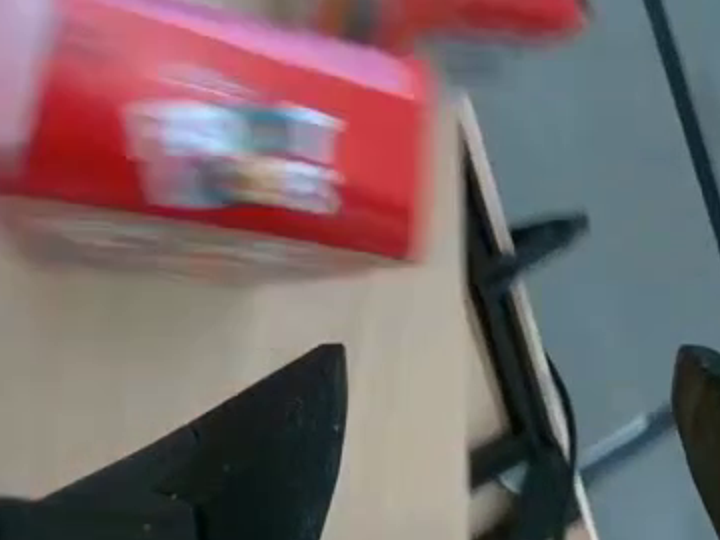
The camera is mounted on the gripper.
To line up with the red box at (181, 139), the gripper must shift left.
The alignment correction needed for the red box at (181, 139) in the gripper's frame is 54 mm to the left and 38 mm up.
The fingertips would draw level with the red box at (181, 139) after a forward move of 9 mm.
